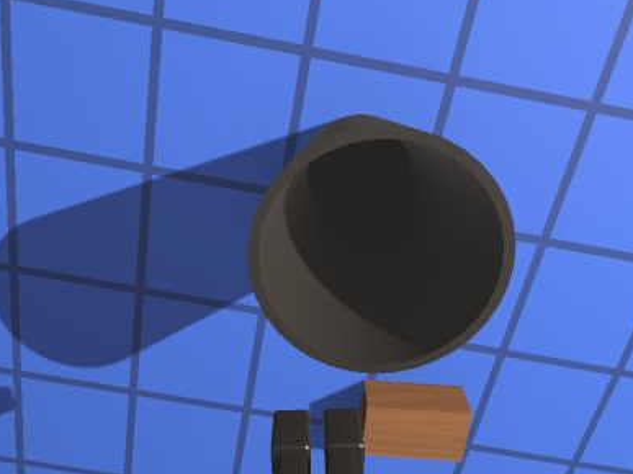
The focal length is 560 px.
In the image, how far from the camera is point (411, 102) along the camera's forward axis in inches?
8.80

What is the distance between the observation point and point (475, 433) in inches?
11.01

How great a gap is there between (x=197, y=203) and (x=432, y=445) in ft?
0.507

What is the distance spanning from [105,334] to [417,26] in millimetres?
193

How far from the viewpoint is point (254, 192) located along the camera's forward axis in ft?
0.778

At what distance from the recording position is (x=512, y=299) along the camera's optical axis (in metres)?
0.253

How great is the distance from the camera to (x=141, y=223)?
242 millimetres

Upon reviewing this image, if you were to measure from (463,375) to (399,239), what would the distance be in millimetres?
92

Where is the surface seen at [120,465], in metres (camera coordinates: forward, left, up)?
(0.290, 0.105, -0.122)

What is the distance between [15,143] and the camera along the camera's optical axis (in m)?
0.231

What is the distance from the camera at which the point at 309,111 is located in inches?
8.87

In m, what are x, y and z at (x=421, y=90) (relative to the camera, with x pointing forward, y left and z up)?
(0.222, -0.041, 0.057)

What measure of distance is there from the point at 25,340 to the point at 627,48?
0.288 m

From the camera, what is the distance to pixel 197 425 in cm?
28.0
